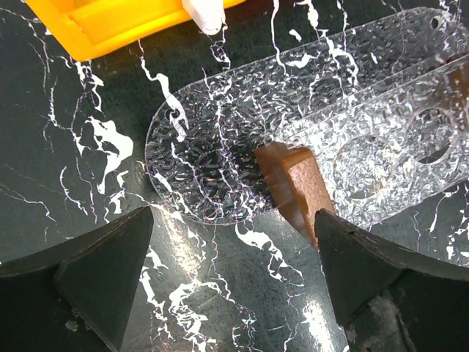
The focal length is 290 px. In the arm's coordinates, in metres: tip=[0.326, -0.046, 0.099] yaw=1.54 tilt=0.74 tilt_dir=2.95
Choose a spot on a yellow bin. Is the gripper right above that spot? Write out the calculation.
Yellow bin: pixel (91, 28)
Where the gripper would land: (217, 187)
Offset right in the image ≈ -0.078 m
Offset up in the image ≈ 0.103 m
Image right, in the arm's axes = (cos(yaw), sin(yaw)) = (cos(1.54), sin(1.54)) = (0.031, 1.000)
Image up, in the arm's axes = (-sin(yaw), cos(yaw)) = (-1.000, 0.031)
Move = offset right × image right + offset up × image up = -0.078 × (0.031, 1.000) + 0.103 × (-1.000, 0.031) = (-0.105, -0.075) m
New position = tip + move = (0.326, -0.046) + (-0.105, -0.075) = (0.221, -0.121) m
Length of the move = √((-0.105)² + (-0.075)²) = 0.129 m
Lined up (within 0.02 m)? 0.129 ≥ 0.02, so no
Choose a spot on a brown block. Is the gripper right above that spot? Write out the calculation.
Brown block: pixel (290, 170)
Where the gripper would land: (217, 187)
Offset right in the image ≈ 0.033 m
Offset up in the image ≈ 0.023 m
Image right, in the arm's axes = (cos(yaw), sin(yaw)) = (cos(1.54), sin(1.54)) = (0.031, 1.000)
Image up, in the arm's axes = (-sin(yaw), cos(yaw)) = (-1.000, 0.031)
Move = offset right × image right + offset up × image up = 0.033 × (0.031, 1.000) + 0.023 × (-1.000, 0.031) = (-0.022, 0.034) m
New position = tip + move = (0.326, -0.046) + (-0.022, 0.034) = (0.304, -0.012) m
Length of the move = √((-0.022)² + 0.034²) = 0.040 m
Lined up (within 0.02 m)? 0.040 ≥ 0.02, so no
